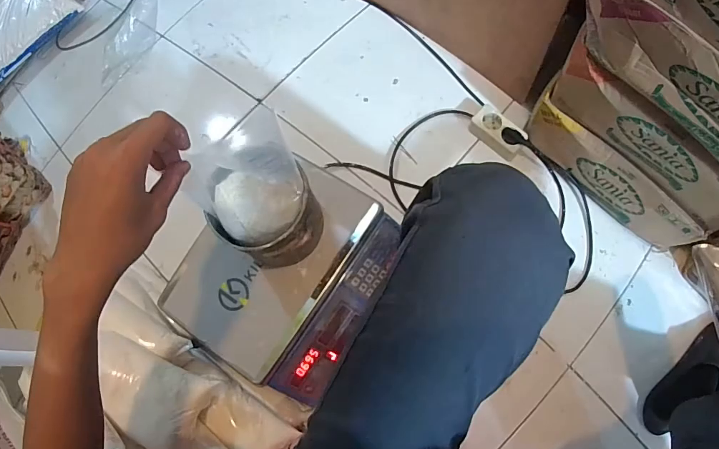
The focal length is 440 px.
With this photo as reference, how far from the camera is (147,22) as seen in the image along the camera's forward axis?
0.997m

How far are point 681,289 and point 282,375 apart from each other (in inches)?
31.16

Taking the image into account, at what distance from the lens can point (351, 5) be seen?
0.951 meters

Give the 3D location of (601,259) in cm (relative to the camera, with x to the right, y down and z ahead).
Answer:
(46.4, 5.2, 74.5)

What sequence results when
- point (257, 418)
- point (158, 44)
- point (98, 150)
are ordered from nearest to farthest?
point (98, 150) < point (257, 418) < point (158, 44)

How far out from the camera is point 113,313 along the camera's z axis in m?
0.570

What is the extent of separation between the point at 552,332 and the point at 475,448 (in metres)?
0.246

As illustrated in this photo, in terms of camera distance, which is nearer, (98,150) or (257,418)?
(98,150)

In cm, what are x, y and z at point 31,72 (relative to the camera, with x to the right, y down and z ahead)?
(-99.3, -52.1, 102.7)

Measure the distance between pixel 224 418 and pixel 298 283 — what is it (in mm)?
242

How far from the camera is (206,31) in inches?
38.07

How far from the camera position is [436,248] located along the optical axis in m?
0.269

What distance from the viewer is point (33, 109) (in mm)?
977

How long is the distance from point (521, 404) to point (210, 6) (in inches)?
45.11

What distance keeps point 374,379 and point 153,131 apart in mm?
227

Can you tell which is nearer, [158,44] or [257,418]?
[257,418]

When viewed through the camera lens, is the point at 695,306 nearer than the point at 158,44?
Yes

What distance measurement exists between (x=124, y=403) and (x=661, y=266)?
97.7cm

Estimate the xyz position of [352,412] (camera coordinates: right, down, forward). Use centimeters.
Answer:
(-0.3, 13.9, 30.5)

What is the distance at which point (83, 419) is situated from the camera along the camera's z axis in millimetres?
258

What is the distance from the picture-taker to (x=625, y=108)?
53.9 centimetres

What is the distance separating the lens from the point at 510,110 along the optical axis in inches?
32.84

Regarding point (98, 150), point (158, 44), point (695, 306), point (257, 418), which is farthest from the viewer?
point (158, 44)
